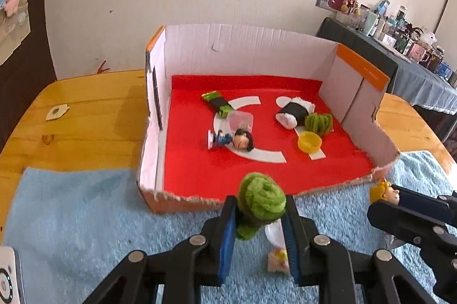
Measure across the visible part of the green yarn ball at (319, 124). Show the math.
Physical span ≈ 3.9 cm
Opposite edges: (304, 124), (332, 125)
Span in pixels = sqrt((332 - 304)^2 + (125 - 124)^2) = 28 px
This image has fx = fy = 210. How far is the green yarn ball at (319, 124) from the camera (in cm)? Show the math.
Distance from the camera = focal length * physical span / span in pixels = 210 * 3.9 / 28 = 29.2 cm
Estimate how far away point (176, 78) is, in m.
0.281
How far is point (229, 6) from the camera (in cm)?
96.2
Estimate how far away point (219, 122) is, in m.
0.267
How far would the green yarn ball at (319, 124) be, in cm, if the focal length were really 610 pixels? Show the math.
Distance from the camera = focal length * physical span / span in pixels = 610 * 3.9 / 28 = 85.0 cm
